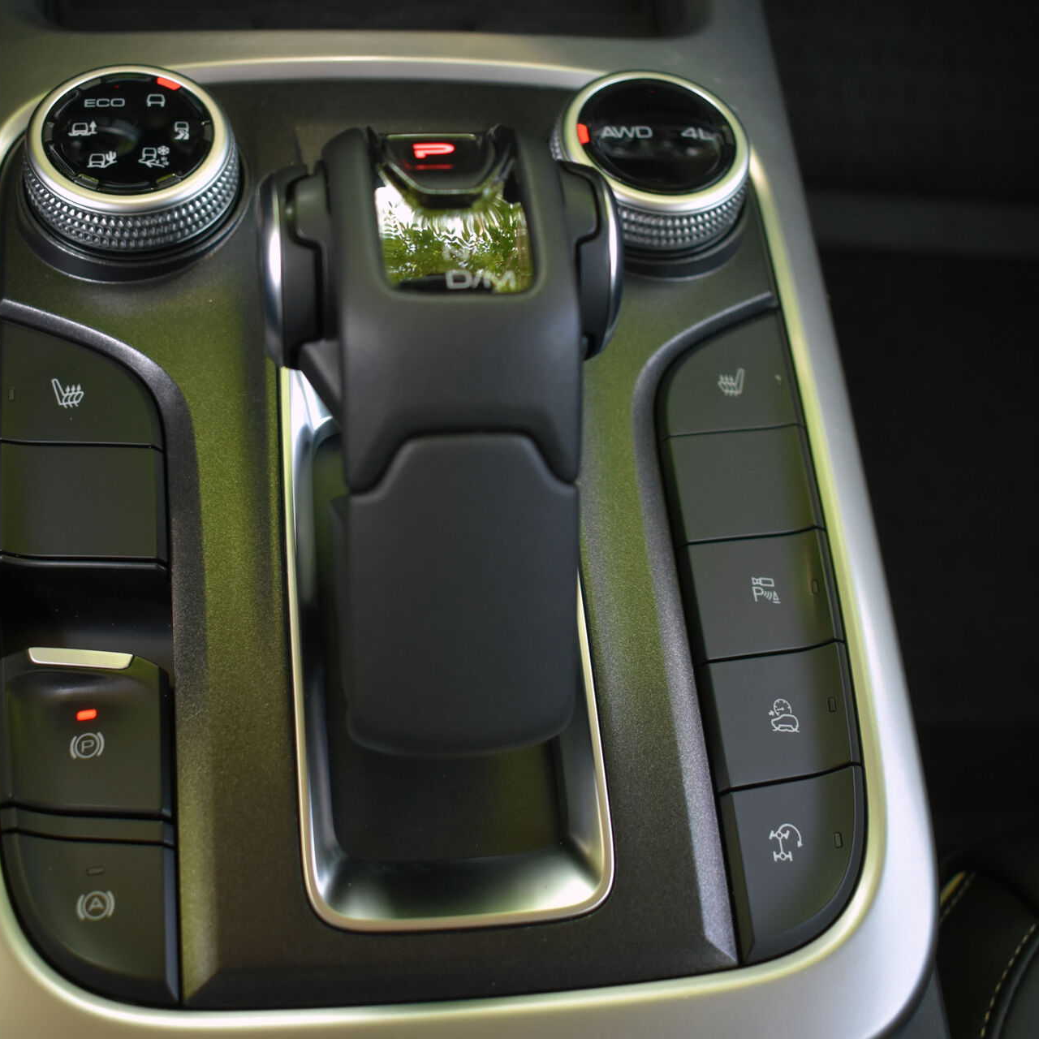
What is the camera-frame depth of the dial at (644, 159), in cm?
38.8
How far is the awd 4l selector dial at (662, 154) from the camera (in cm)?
38.8
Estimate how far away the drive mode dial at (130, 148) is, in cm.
36.8
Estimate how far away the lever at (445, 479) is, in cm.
30.7
